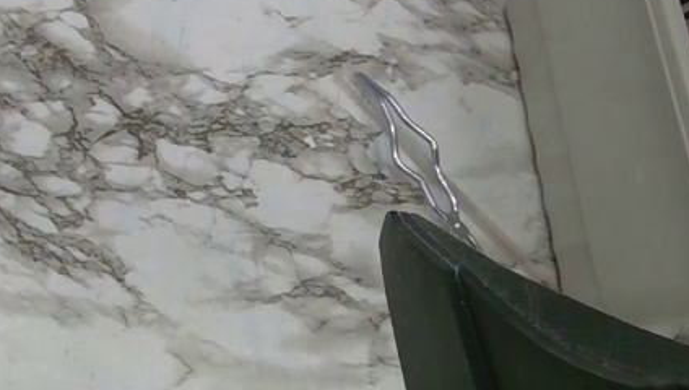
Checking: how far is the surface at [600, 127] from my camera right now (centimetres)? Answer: about 46.2 cm
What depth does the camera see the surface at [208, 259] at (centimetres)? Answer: about 39.8 cm
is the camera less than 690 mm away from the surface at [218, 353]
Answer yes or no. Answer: yes
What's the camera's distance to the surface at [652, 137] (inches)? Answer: about 16.5 in
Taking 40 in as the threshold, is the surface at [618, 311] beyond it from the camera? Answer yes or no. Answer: no
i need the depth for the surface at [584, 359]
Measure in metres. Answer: about 0.080 m
